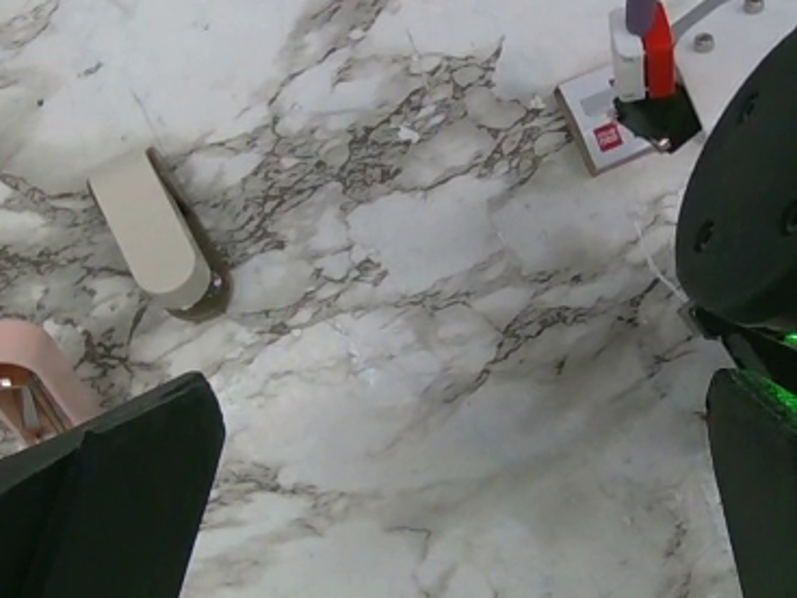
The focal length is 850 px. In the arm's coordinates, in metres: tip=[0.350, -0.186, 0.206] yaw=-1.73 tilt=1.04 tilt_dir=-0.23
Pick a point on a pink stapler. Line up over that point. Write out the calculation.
Pink stapler: pixel (20, 382)
Where the gripper would land: (428, 406)
Gap right in the image ~ -0.130 m
Gap up in the image ~ 0.008 m
Image right, in the arm's axes = (cos(yaw), sin(yaw)) = (cos(-1.73), sin(-1.73)) = (-0.159, -0.987)
Image up, in the arm's axes = (-sin(yaw), cos(yaw)) = (0.987, -0.159)
Move = gap right * image right + gap up * image up = -0.130 * (-0.159, -0.987) + 0.008 * (0.987, -0.159) = (0.029, 0.127) m
Target = tip + move = (0.350, -0.186) + (0.029, 0.127) = (0.379, -0.059) m
Distance to move = sqrt(0.029**2 + 0.127**2) = 0.130 m
Lined up to begin with (within 0.02 m)? 0.130 >= 0.02, so no
